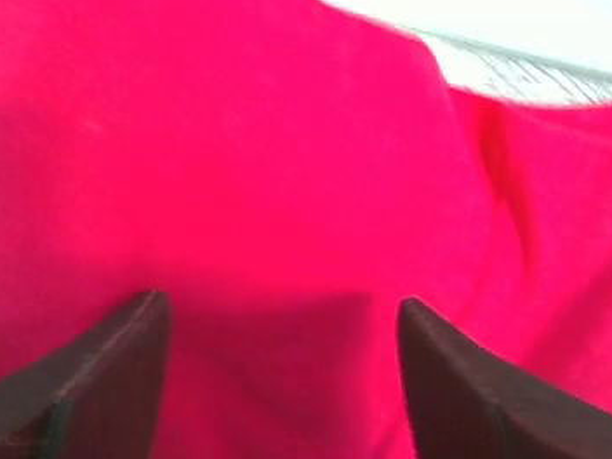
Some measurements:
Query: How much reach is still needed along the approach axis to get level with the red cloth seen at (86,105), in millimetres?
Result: 33 millimetres
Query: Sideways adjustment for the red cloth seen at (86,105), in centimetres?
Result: left: 4.2 centimetres
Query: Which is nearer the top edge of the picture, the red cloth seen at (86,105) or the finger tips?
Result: the red cloth seen at (86,105)
